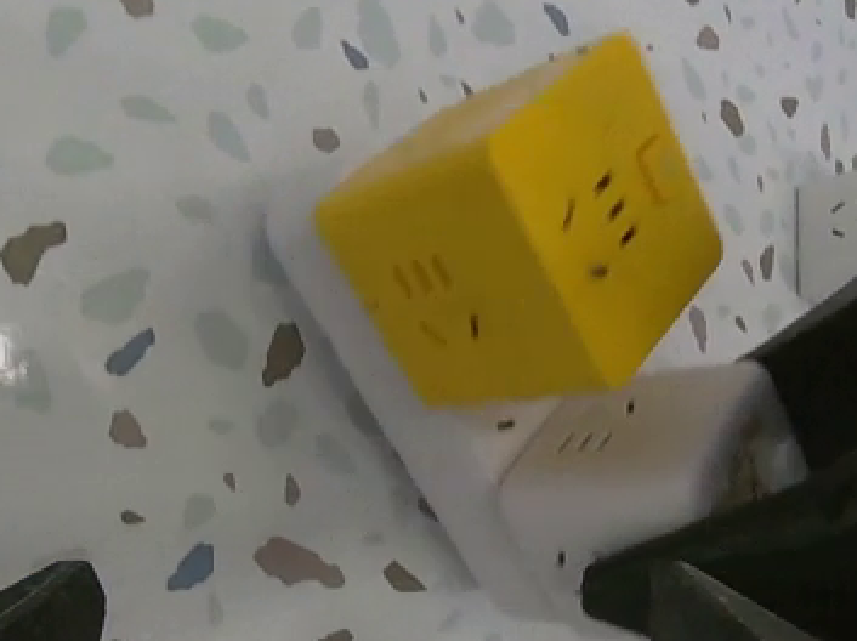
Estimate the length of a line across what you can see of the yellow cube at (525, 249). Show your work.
Physical size ~ 7.9 cm
Opposite edges: (375, 318), (691, 174)
Size in the image = sqrt((691 - 375)**2 + (318 - 174)**2) = 347 px
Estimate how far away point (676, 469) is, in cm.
21.0
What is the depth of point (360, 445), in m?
0.286
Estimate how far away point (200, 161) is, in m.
0.256
